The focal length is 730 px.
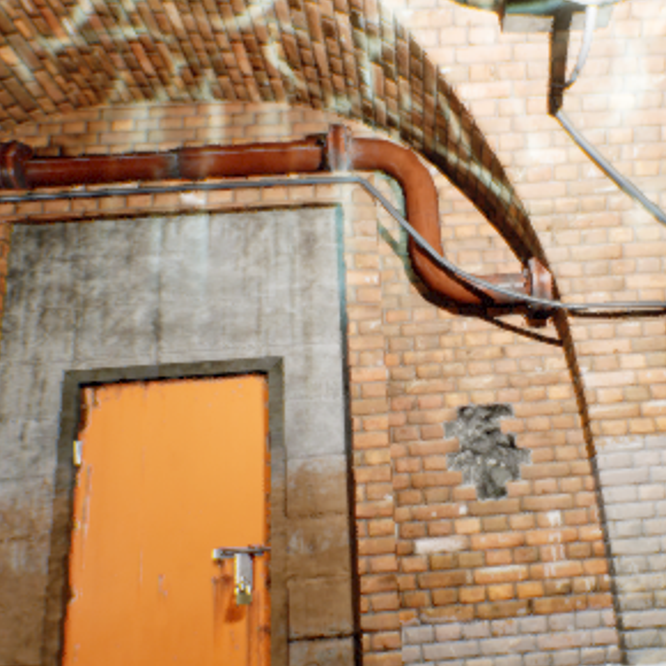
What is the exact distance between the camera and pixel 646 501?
3774 millimetres

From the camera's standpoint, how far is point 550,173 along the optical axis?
4.07 m

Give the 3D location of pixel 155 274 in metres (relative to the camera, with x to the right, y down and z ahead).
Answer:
(-1.03, -0.35, 4.69)

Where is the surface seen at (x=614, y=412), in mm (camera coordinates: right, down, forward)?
(1594, 446, 3933)

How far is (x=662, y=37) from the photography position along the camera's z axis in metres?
3.76

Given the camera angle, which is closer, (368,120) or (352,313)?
(352,313)

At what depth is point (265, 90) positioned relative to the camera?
4.99 metres

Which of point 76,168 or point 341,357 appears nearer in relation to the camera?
point 341,357

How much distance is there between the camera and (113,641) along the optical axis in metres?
4.04

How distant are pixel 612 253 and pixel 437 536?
1.91m

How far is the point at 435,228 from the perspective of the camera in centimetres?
448

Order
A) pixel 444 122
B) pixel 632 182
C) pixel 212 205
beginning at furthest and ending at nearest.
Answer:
pixel 212 205, pixel 444 122, pixel 632 182

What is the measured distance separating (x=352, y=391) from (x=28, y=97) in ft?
9.27

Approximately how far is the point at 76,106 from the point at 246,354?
6.97 feet

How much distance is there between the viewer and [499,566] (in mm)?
3955

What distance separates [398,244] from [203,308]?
1254mm

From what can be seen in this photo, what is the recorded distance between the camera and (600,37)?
12.4ft

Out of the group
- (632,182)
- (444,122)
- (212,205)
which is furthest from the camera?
(212,205)

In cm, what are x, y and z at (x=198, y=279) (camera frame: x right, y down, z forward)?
(-77, -32, 465)

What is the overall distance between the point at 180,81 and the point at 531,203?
2426 mm

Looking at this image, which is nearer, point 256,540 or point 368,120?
point 256,540

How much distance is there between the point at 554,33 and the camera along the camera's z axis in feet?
12.5

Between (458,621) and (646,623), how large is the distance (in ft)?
3.27
